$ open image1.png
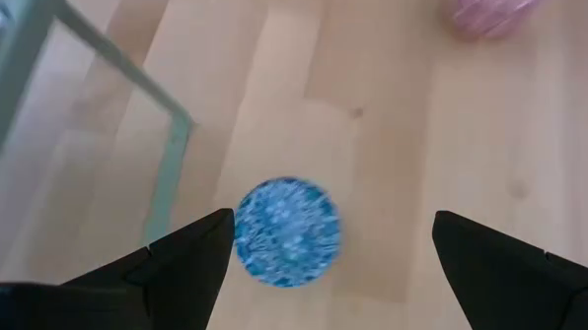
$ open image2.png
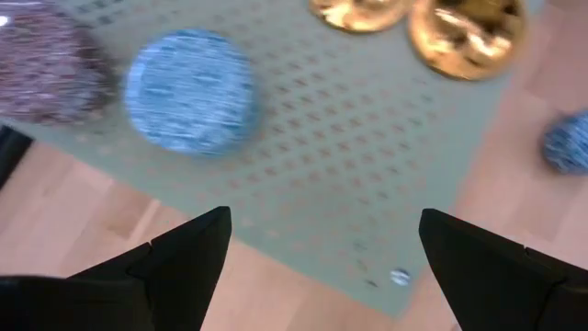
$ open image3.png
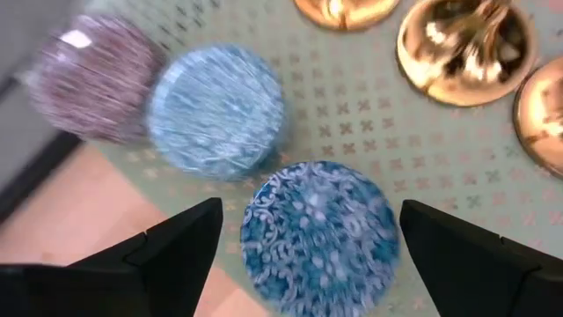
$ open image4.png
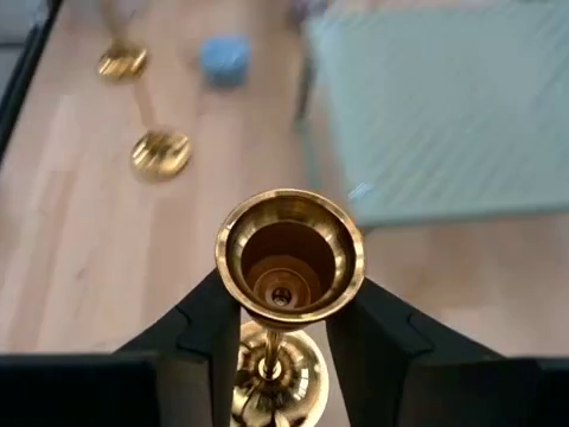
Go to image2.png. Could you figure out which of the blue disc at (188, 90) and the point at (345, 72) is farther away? point at (345, 72)
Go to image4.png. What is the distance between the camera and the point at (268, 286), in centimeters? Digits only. 10.1
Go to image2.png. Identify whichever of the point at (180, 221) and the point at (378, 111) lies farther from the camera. point at (180, 221)
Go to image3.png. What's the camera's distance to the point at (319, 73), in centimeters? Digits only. 16.3
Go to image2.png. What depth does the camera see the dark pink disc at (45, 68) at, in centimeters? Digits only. 14.3
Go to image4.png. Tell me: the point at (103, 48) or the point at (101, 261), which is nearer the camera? point at (101, 261)
